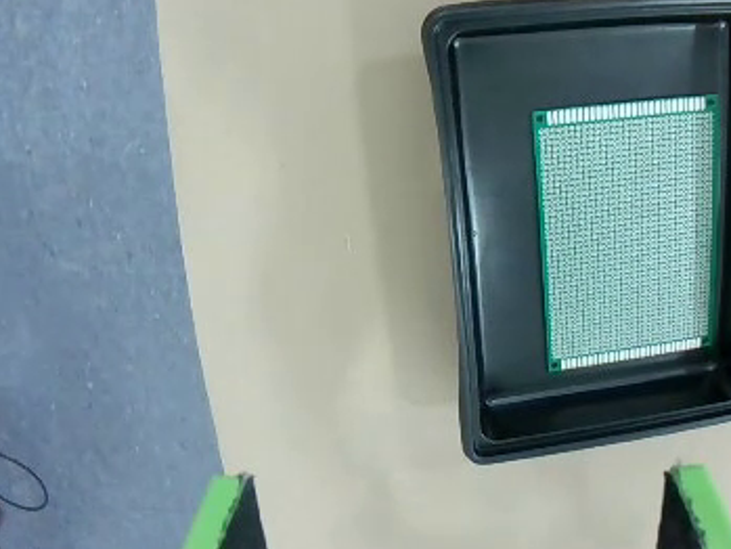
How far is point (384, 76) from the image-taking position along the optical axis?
28.4cm

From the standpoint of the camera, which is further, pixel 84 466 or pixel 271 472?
pixel 84 466

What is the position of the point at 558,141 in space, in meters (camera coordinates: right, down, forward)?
(0.076, -0.053, 0.291)

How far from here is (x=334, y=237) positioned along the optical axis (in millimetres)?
311

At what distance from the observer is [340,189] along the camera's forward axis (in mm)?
303

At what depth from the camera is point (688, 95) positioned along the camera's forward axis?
0.281 metres

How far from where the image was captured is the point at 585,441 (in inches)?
12.52

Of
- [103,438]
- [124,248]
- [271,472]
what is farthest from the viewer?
[103,438]

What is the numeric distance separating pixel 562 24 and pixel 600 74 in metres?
0.034

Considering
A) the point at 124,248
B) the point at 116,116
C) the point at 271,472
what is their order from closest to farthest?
the point at 271,472
the point at 116,116
the point at 124,248

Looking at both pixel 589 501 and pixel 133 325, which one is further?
pixel 133 325

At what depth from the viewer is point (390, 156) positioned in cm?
29.7

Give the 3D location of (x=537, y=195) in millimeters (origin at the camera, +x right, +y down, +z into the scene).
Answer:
(70, -32, 301)

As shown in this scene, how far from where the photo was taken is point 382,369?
33.6cm

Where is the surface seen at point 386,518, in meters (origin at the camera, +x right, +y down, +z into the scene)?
(0.009, 0.124, 0.371)

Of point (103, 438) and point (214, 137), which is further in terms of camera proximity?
point (103, 438)

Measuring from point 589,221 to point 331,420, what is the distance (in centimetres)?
14.8

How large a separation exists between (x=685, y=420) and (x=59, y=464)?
1.403 metres

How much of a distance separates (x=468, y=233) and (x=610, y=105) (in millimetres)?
77

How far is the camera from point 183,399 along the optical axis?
4.448 ft

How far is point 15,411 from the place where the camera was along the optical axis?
1.386 metres

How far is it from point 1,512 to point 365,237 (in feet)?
5.088

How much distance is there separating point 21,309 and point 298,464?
1.105 m
